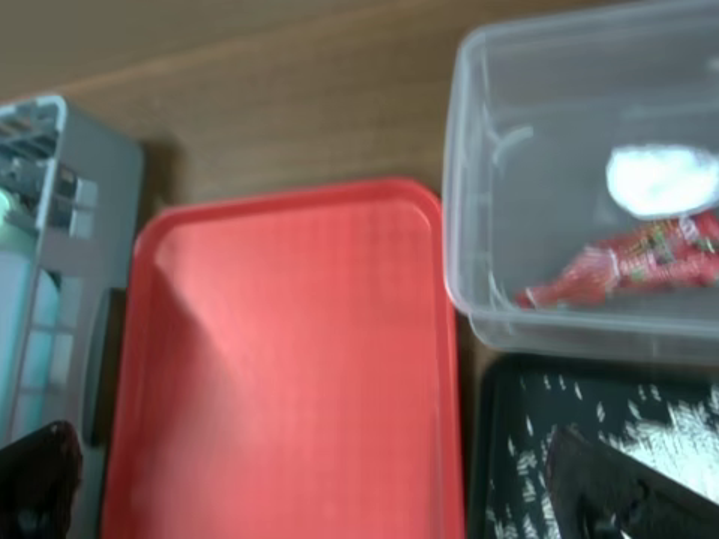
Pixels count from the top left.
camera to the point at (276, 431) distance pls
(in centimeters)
38.6 centimeters.
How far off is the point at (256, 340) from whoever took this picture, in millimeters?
411 millimeters.
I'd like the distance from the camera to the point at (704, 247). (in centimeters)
33.1 centimeters.
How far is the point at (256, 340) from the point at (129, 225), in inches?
7.6 inches.
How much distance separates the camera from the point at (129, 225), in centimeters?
47.5 centimeters.
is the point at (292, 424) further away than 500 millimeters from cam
Nope.
